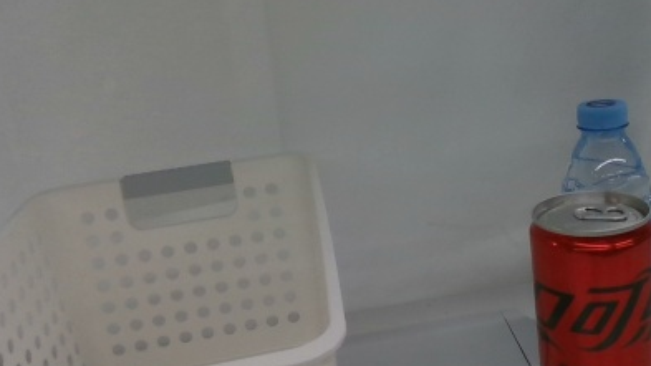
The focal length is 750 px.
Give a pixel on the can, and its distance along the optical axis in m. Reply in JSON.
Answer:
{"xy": [595, 332], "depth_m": 0.308}

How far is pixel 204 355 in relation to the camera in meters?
0.53

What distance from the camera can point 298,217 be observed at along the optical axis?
0.50m

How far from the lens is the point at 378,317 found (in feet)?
1.81

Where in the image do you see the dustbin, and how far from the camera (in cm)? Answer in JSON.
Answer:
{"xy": [242, 292], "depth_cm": 51.7}

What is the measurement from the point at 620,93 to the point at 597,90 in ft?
0.06

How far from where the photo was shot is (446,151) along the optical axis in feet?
1.82

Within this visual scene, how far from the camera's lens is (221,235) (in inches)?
19.82

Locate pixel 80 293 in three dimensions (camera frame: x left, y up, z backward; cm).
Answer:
(15.4, -7.0, -49.7)

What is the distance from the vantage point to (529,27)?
0.52 meters

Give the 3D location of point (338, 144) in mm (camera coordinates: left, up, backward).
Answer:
(-10, 28, -548)

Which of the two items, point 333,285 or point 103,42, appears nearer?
point 333,285

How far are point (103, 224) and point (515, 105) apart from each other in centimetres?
29.7

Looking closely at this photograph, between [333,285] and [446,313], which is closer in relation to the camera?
[333,285]

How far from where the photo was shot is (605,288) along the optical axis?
300 mm

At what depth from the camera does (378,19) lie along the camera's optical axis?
515 millimetres

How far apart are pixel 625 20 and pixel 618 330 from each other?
29.4cm
